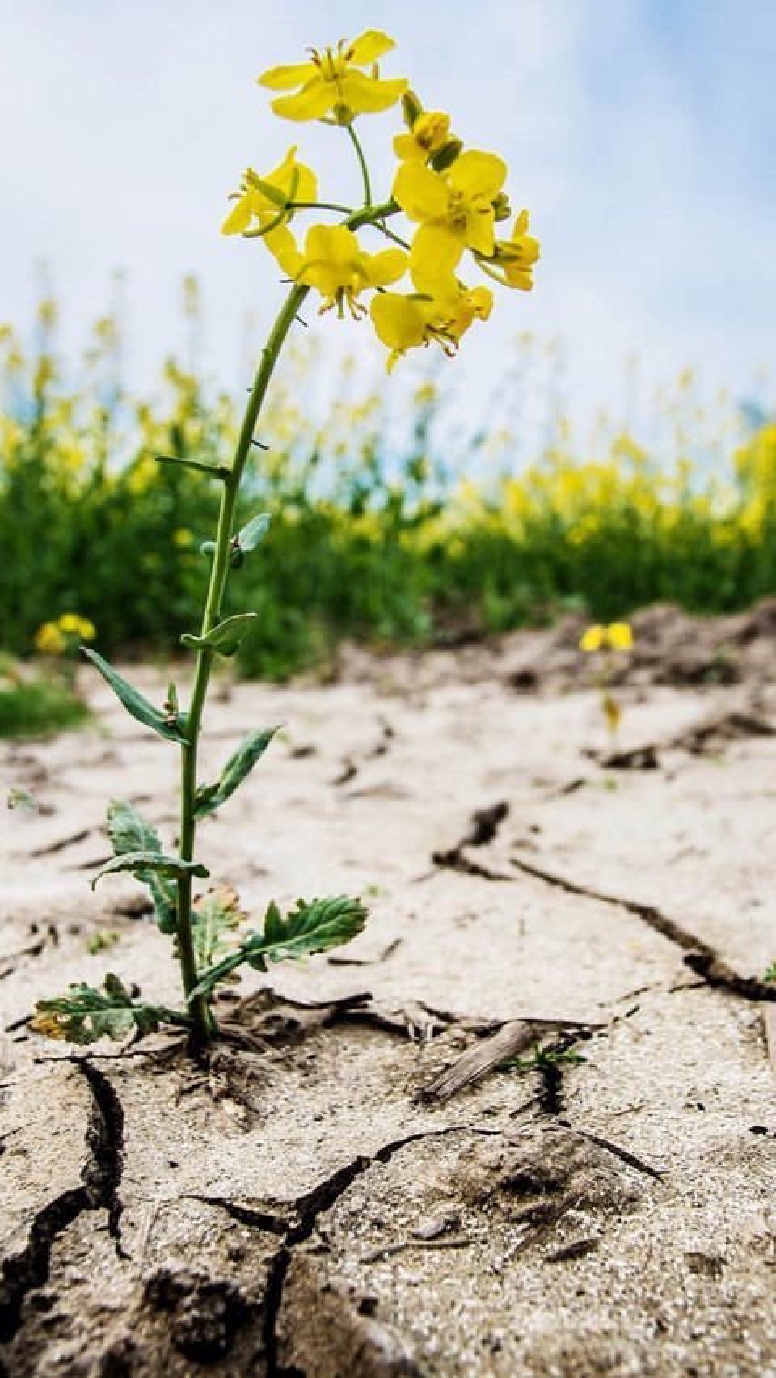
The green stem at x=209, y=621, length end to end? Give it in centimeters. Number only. 15.1
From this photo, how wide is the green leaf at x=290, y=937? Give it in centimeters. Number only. 1.2
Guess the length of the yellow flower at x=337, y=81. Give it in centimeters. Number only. 2.2
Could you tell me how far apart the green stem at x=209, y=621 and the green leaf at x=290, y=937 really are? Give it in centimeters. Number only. 6.3
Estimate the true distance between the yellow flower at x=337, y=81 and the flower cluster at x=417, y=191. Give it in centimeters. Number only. 2.3
